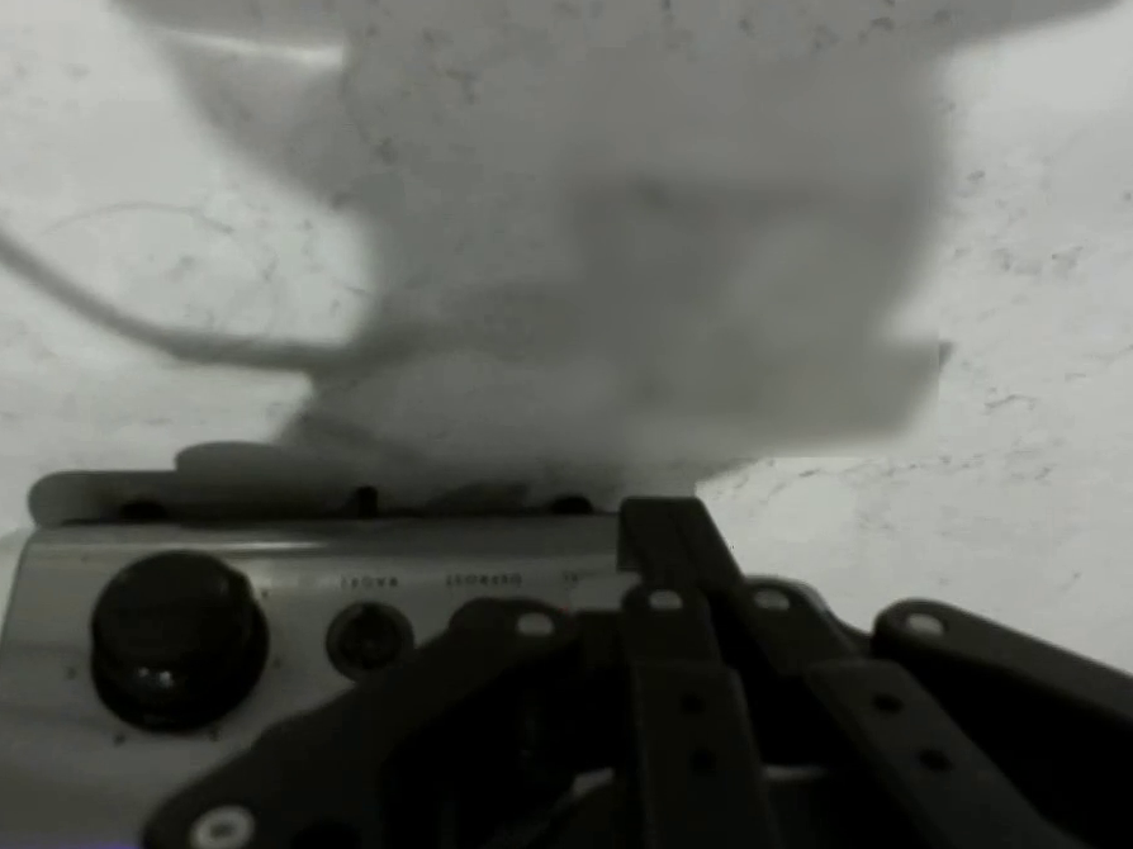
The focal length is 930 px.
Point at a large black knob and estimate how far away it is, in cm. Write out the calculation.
Location: (176, 622)
Opposite edges: (179, 551), (179, 729)
Size in the image = 729 - 551 = 178 px
True size: about 3.1 cm
Distance = focal length * true size / size in the image = 930 * 3.1 / 178 = 16.2 cm
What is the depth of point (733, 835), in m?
0.08
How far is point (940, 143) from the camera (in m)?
0.15
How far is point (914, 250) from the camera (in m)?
0.17
